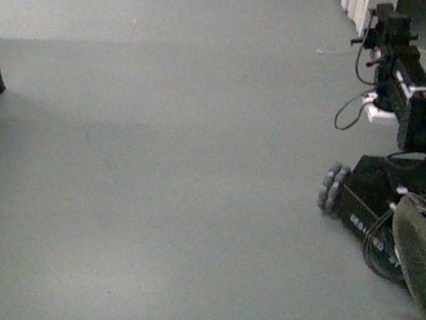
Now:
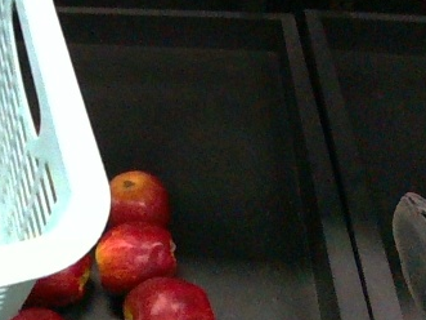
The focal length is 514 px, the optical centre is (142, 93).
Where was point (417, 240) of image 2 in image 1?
on the gripper
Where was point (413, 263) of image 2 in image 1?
on the gripper
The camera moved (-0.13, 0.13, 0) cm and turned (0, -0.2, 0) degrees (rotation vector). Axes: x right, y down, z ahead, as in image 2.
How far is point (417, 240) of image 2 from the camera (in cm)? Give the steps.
Same point in image 1: it moves with the camera, so can't triangulate
Depth by eye ≈ 9.3 cm
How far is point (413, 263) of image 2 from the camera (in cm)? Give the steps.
Same point in image 1: it moves with the camera, so can't triangulate
Depth by eye ≈ 9.5 cm
